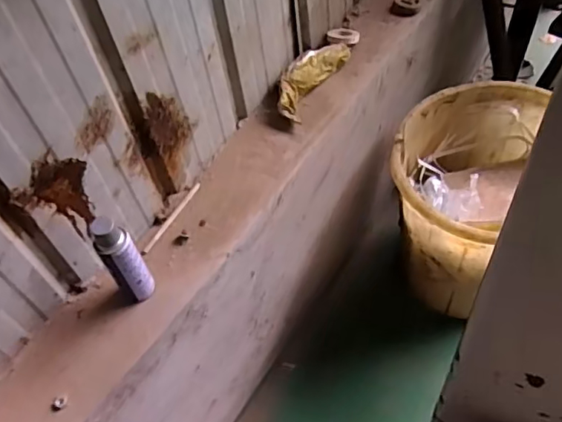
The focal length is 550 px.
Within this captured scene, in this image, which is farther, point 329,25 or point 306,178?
point 329,25

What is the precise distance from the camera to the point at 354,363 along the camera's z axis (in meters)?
1.478

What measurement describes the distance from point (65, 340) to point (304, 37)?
733mm

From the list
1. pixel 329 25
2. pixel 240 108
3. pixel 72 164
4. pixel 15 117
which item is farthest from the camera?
pixel 329 25

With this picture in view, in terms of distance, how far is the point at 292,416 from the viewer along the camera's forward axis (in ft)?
4.768

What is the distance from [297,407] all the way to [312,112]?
2.653ft

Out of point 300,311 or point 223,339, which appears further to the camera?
point 300,311

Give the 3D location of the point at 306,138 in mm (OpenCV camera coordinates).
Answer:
(49, -141, 1069)

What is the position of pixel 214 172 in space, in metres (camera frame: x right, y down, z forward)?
(-0.124, -0.072, 1.030)

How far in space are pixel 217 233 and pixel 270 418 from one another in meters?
0.704

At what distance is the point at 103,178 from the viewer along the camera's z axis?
2.721ft

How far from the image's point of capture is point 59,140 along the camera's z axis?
72.8 cm

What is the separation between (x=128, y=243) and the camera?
799mm

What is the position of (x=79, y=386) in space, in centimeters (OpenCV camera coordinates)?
(-30.2, 26.3, 82.3)

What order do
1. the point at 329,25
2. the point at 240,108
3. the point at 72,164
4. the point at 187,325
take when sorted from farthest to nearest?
the point at 329,25
the point at 240,108
the point at 187,325
the point at 72,164

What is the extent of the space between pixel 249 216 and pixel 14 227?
37.5 centimetres

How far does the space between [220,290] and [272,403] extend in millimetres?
613

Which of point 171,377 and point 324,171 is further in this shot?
point 324,171

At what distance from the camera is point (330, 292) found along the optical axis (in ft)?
4.996

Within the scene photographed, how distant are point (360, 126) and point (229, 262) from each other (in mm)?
457

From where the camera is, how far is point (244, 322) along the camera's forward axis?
1.149 metres

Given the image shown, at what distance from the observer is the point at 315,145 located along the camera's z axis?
1.066 metres

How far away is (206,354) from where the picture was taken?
1.049m
